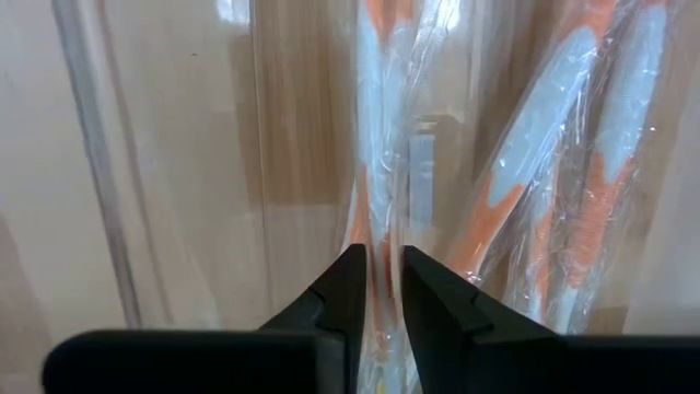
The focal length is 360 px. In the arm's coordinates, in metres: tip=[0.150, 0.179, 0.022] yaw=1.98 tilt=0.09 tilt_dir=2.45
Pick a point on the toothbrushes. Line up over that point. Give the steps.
Toothbrushes: pixel (376, 164)
Where the gripper would land: (373, 223)
Error right in the picture ≈ 0.001 m
Error up in the picture ≈ 0.023 m
Picture right, in the arm's axes = (cos(yaw), sin(yaw)) = (cos(1.98), sin(1.98)) = (-0.398, 0.917)
Picture up, in the arm's axes = (-sin(yaw), cos(yaw)) = (-0.917, -0.398)
Move = error right × picture right + error up × picture up = 0.001 × (-0.398, 0.917) + 0.023 × (-0.917, -0.398) = (-0.021, -0.008) m
Goal = tip + move = (0.150, 0.179) + (-0.021, -0.008) = (0.129, 0.171) m
Length of the move = √((-0.021)² + (-0.008)²) = 0.022 m
Lined up already (within 0.02 m)? 0.022 ≥ 0.02, so no
